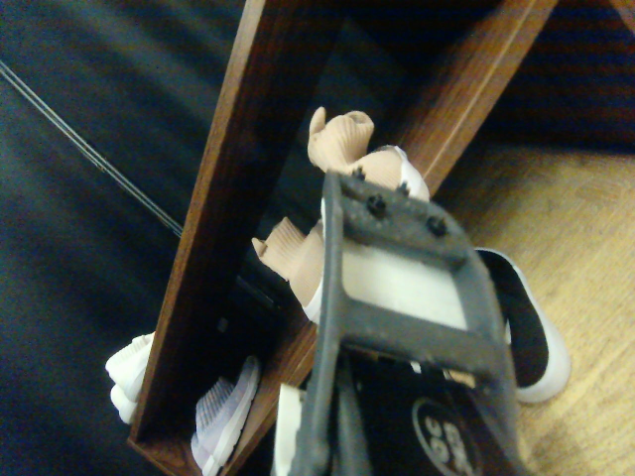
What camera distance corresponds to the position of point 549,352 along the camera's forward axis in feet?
0.577

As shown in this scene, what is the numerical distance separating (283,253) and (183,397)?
27.5 cm

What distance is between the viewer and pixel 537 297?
21.1 cm

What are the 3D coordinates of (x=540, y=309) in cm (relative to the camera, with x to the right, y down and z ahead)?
(16.1, 6.4, 20.1)

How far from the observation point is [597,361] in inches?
6.38

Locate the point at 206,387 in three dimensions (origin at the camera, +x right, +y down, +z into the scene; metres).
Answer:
(-0.114, 0.214, 0.371)

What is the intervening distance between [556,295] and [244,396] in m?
0.314

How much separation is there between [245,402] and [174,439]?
4.21 inches

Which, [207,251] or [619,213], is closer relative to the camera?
[619,213]

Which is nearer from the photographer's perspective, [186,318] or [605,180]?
[605,180]

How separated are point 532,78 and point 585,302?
0.492ft

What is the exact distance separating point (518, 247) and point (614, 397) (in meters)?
0.118

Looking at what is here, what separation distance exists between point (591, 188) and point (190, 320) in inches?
14.48

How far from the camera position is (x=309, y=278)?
0.222m

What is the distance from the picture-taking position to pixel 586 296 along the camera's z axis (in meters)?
0.183

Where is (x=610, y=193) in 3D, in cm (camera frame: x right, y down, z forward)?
(20.8, -1.3, 19.9)

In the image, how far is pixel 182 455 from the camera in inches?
13.80

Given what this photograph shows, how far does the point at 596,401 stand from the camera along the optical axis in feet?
0.506

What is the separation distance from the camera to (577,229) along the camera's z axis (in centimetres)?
20.8

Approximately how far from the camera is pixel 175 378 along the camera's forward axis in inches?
13.77
